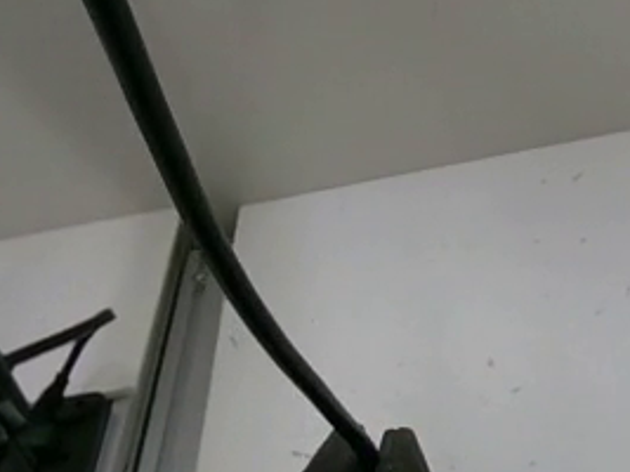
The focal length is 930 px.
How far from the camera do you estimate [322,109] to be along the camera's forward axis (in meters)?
0.650

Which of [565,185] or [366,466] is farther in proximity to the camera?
[565,185]

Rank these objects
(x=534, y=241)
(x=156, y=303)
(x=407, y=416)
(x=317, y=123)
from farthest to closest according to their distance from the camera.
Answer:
1. (x=317, y=123)
2. (x=156, y=303)
3. (x=534, y=241)
4. (x=407, y=416)

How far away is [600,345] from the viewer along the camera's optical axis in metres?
0.480

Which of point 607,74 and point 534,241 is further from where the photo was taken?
point 607,74

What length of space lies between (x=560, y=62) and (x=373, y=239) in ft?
0.569

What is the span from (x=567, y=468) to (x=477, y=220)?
21.9cm

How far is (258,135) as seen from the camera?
0.663 m

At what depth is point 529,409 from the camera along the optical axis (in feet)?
1.498

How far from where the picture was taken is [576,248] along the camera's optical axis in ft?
1.814

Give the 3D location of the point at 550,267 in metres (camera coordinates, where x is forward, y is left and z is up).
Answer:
(0.544, -0.141, -0.019)

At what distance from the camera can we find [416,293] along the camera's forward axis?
1.829 feet

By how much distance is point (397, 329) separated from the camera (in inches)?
21.04

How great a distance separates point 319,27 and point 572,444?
32.1cm

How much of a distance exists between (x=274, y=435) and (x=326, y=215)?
0.205 m

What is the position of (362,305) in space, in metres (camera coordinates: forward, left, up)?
(0.560, -0.029, -0.042)

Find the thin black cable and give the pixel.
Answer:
(119, 31)

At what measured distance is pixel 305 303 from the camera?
1.894 ft
